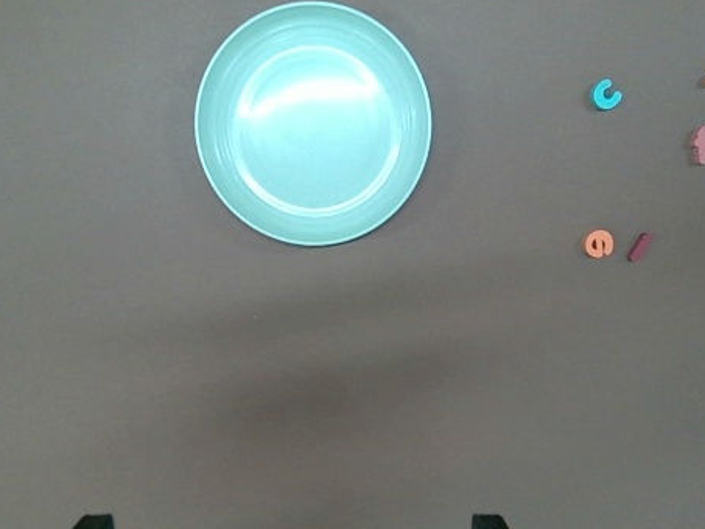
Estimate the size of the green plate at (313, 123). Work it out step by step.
Real size ≈ 19.9 cm
Edges: (313, 2), (313, 246)
Apparent size = 246 - 2 = 244 px
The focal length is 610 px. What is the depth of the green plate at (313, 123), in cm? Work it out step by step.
Distance = focal length · real size / apparent size = 610 · 19.9 / 244 = 49.8 cm
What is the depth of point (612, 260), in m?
0.56
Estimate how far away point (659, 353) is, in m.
0.58
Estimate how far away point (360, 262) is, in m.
0.55
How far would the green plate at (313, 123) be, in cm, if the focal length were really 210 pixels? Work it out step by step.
Distance = focal length · real size / apparent size = 210 · 19.9 / 244 = 17.1 cm
